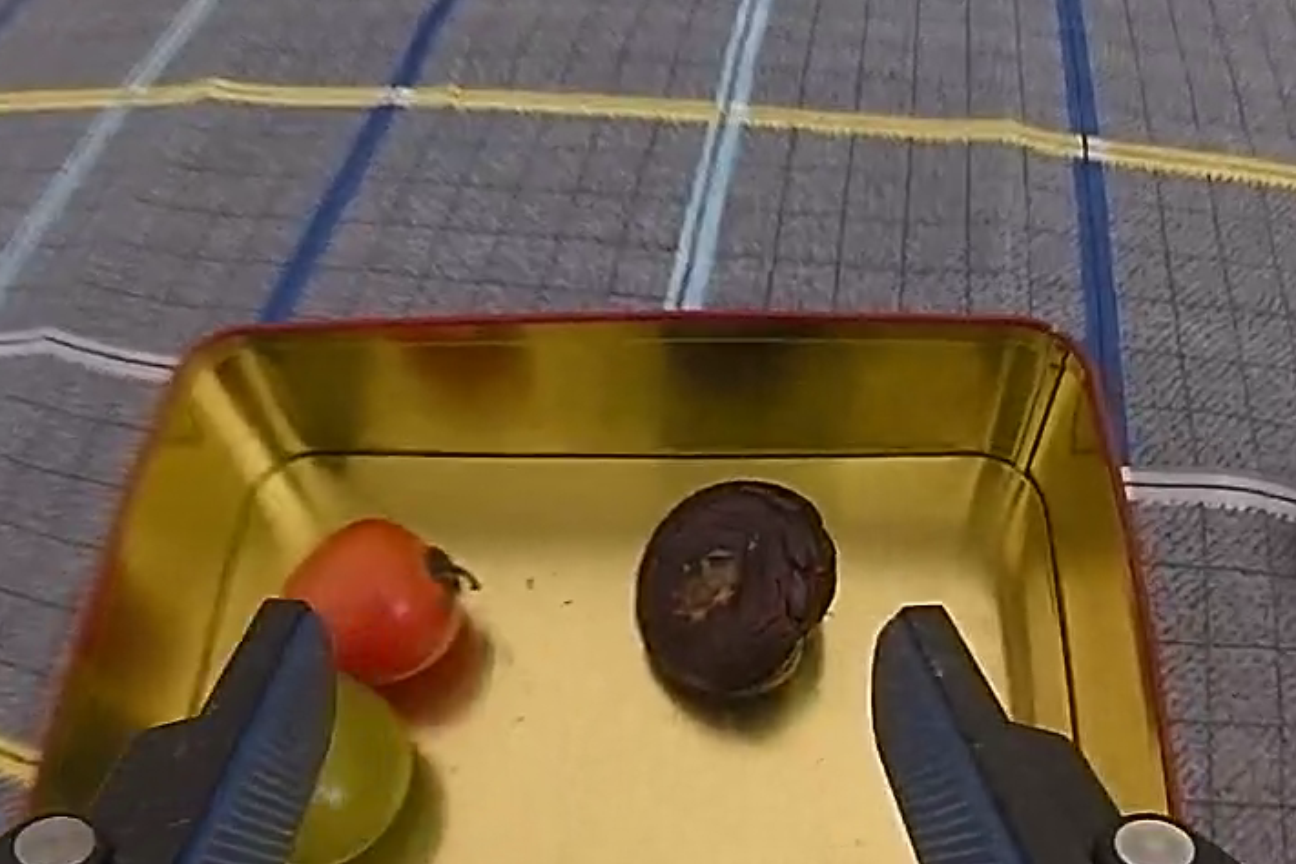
Input: With y measured upward from the image's bottom edge, which of the green fruit at pixel (358, 775) or the dark wrinkled fruit at pixel (735, 587) comes first when sorting by y ascending?
A: the dark wrinkled fruit
B: the green fruit
Output: B
Input: Sweeping your eyes across from the right edge, would the green fruit at pixel (358, 775) be seen before or after the midpoint?
A: before
B: after
Output: B
